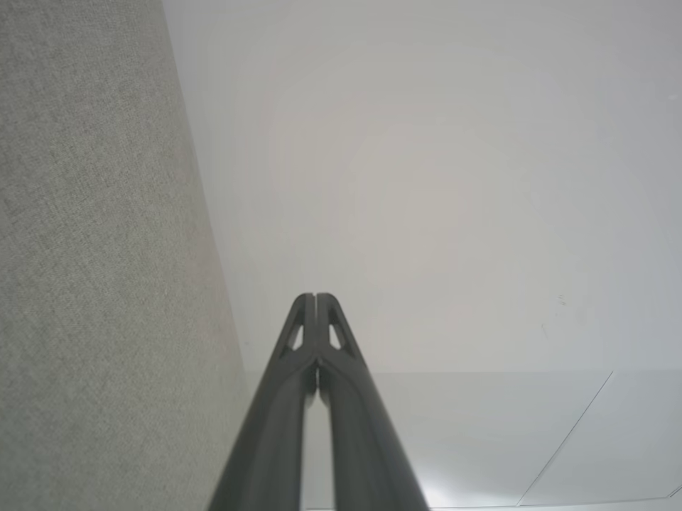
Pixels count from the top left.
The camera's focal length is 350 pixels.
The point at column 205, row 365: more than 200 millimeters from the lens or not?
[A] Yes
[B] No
A
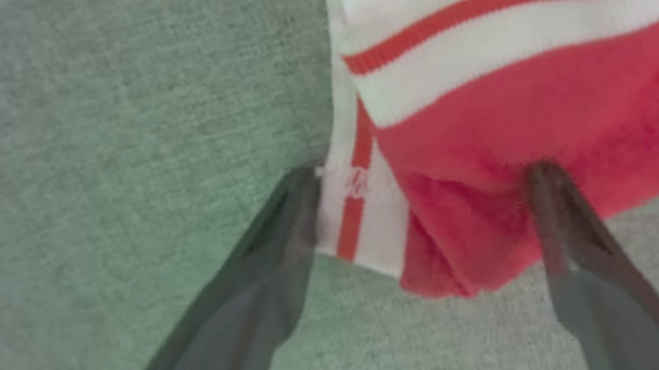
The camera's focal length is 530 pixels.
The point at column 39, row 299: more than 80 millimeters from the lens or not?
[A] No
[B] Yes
B
